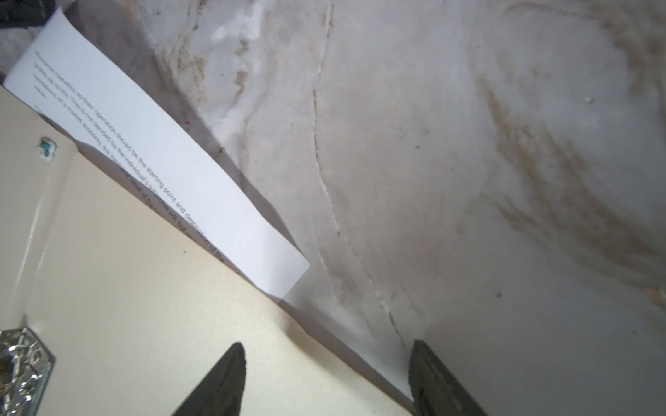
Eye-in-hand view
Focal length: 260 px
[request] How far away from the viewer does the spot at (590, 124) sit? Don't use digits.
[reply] eight centimetres
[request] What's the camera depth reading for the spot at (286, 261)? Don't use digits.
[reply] eleven centimetres
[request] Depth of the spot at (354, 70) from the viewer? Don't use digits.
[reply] ten centimetres
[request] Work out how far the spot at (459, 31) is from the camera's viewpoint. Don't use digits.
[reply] nine centimetres
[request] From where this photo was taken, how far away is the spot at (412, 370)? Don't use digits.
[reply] nine centimetres
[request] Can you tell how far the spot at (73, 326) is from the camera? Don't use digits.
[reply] fourteen centimetres
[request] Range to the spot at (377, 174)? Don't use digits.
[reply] ten centimetres
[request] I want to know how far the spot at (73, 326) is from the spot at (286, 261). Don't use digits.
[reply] thirteen centimetres
